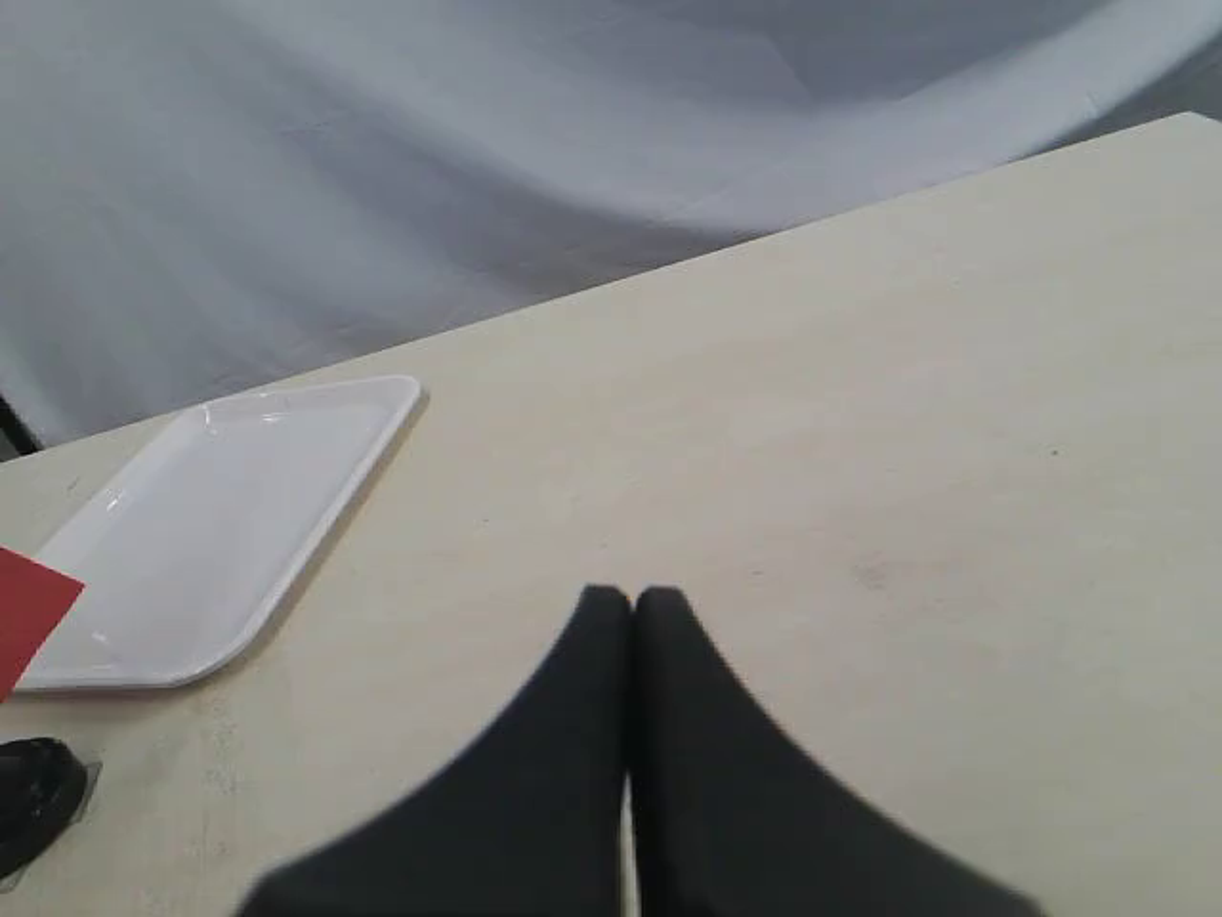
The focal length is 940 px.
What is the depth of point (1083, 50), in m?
1.188
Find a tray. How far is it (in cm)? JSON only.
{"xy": [222, 528], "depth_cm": 55.6}
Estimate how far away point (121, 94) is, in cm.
111.4
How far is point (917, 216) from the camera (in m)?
0.657
